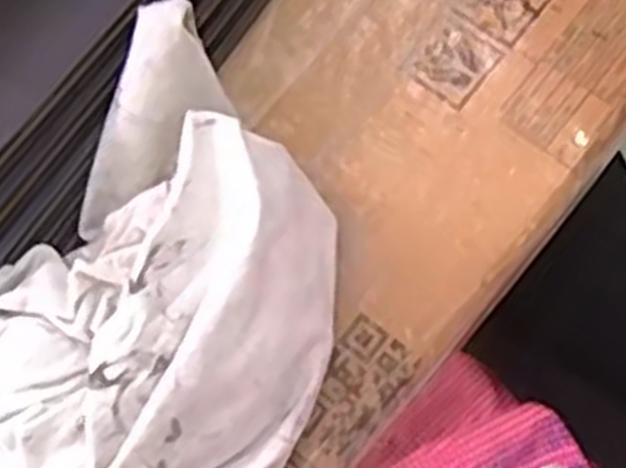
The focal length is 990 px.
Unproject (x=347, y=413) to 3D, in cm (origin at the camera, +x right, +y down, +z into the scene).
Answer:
(1.3, 6.8, 37.5)

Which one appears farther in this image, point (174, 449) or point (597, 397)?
point (597, 397)

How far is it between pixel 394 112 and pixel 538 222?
7.3cm

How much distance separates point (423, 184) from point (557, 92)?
2.65 inches

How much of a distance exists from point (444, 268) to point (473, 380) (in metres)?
0.117

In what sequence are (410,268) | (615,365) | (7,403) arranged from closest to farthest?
(7,403) < (410,268) < (615,365)

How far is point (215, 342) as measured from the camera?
33.5cm

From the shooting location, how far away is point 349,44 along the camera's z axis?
16.73 inches

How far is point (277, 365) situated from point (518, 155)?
0.137 meters

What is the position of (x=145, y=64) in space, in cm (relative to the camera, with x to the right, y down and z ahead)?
(-6.0, -6.0, 35.1)

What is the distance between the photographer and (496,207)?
403 mm

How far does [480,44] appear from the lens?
1.392 ft

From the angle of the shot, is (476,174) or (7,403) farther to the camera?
(476,174)

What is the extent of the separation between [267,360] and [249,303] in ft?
0.074

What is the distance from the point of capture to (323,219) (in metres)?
0.378

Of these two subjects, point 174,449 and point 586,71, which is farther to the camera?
point 586,71

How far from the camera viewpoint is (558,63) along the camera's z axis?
0.422m

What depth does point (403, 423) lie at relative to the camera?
0.475 m

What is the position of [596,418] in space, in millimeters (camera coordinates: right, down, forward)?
(130, 85, 466)

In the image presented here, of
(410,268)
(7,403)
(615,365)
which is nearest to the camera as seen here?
(7,403)

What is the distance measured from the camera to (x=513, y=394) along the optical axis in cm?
48.6

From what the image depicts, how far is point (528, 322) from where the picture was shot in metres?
0.478

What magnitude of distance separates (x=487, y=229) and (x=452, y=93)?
2.36 inches
